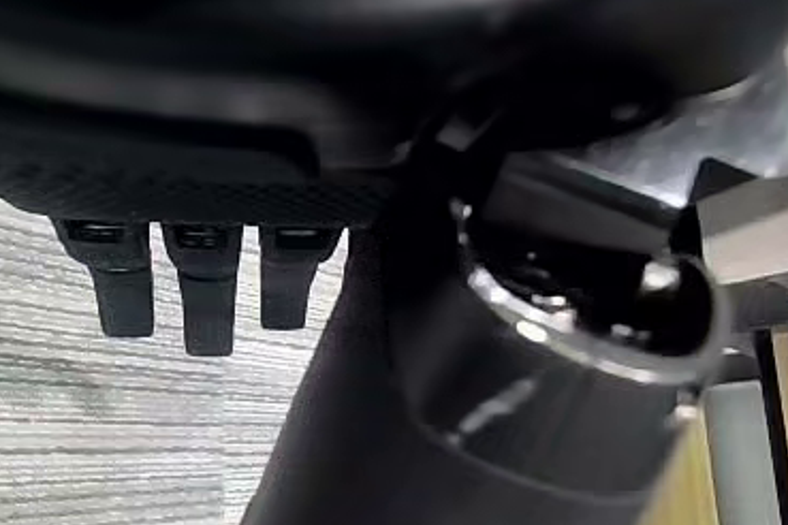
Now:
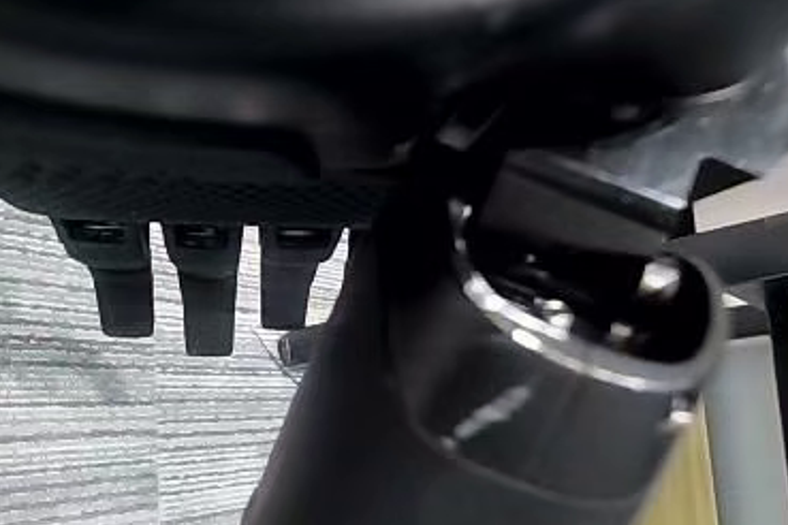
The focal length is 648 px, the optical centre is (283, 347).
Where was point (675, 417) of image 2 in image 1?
on the gripper
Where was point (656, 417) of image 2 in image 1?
on the gripper
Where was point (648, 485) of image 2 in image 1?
on the gripper
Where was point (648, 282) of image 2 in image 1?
on the gripper
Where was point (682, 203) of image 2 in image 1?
on the gripper
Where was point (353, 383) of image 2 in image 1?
on the gripper
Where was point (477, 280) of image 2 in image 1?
on the gripper
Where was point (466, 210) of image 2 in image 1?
on the gripper
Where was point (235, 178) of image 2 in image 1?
on the gripper
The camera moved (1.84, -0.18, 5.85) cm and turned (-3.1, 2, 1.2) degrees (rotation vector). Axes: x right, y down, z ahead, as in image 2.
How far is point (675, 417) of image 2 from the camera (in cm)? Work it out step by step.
Same point in image 1: it moves with the camera, so can't triangulate
Estimated depth ≈ 5.2 cm
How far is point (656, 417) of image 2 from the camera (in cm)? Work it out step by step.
Same point in image 1: it moves with the camera, so can't triangulate
Estimated depth ≈ 5.0 cm
